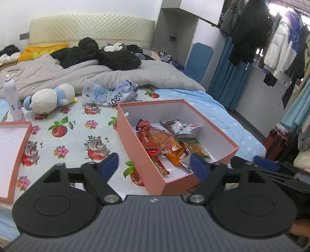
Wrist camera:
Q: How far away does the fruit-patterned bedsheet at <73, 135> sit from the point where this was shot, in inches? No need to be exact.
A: about 19 inches
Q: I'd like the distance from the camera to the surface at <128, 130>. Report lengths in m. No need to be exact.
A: about 0.42 metres
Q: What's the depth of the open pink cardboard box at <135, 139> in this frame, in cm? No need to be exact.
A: about 38 centimetres
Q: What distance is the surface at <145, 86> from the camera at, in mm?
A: about 953 millimetres
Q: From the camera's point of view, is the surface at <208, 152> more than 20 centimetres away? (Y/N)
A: Y
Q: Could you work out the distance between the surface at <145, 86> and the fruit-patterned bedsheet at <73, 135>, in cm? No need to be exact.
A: about 60 centimetres
